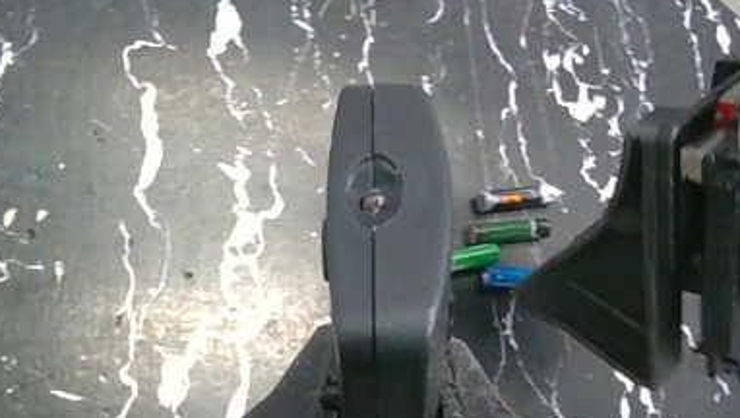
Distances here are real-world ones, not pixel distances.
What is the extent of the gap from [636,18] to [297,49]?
0.206m

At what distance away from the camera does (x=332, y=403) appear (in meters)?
0.108

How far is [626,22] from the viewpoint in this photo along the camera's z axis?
47.7 cm

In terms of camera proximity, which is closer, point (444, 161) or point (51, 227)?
point (444, 161)

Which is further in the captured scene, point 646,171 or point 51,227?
point 51,227

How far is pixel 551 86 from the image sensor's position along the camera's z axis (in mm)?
446

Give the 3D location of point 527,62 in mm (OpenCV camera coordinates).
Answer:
(84, -77, 445)

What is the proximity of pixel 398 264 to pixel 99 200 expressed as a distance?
11.33 inches

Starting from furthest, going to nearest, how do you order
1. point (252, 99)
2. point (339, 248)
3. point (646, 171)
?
point (252, 99) → point (646, 171) → point (339, 248)

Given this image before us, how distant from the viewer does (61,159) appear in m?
0.351

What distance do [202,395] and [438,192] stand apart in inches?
10.78

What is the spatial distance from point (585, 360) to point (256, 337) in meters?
0.164

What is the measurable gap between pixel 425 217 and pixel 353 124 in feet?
0.045

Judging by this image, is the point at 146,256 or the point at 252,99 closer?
the point at 146,256

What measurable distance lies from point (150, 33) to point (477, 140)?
0.163 meters

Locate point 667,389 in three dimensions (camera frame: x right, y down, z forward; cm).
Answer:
(15.3, 9.3, 41.8)

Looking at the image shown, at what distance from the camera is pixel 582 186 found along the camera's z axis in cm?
43.5

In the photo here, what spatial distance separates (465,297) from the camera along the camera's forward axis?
1.298 ft

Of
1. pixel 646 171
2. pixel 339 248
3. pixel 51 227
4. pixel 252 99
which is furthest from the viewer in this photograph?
pixel 252 99

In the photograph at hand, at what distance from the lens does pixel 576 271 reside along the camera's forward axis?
0.318m

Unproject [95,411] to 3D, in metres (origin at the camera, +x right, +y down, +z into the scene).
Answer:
(-0.107, 0.079, 0.327)

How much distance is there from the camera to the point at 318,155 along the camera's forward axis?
15.33 inches

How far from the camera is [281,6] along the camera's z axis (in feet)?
1.329
